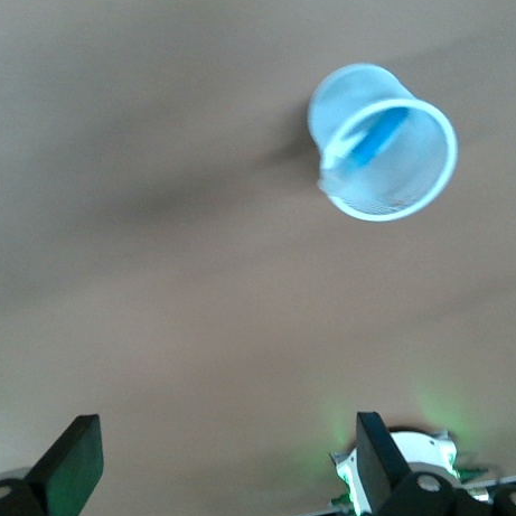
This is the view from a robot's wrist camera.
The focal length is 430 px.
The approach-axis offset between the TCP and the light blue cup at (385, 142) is 22.8cm.
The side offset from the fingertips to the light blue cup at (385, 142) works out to 12.4cm right.
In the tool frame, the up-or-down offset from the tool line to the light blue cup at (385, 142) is 13.8cm up.
